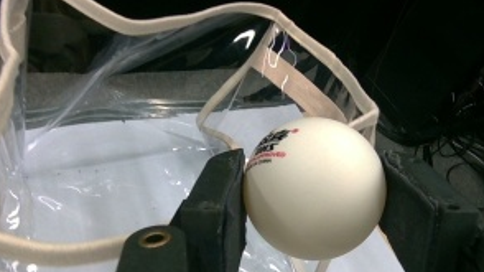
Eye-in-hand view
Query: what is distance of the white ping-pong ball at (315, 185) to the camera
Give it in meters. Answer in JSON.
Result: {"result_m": 0.086}
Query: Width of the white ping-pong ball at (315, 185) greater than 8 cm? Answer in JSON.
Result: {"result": false}
